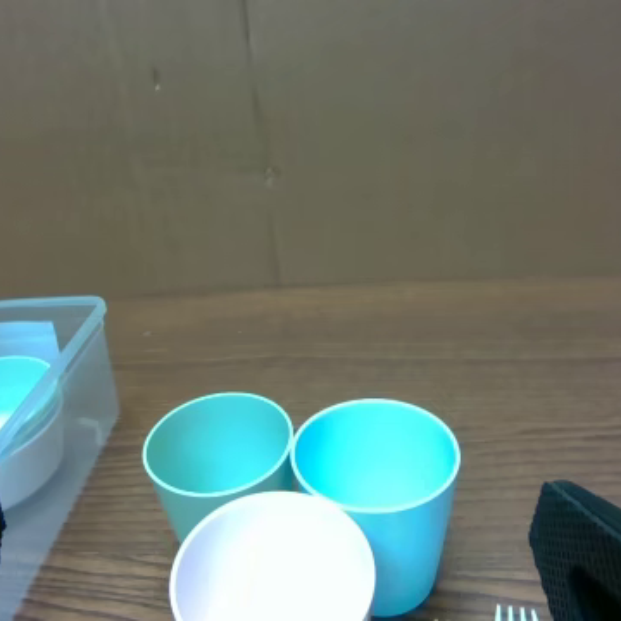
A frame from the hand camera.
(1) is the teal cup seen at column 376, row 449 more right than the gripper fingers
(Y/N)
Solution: Y
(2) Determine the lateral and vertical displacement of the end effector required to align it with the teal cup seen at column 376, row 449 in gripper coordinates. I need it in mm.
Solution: Move the gripper 61 millimeters right and 117 millimeters down.
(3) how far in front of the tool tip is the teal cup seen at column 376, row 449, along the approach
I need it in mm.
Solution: Around 164 millimeters forward.
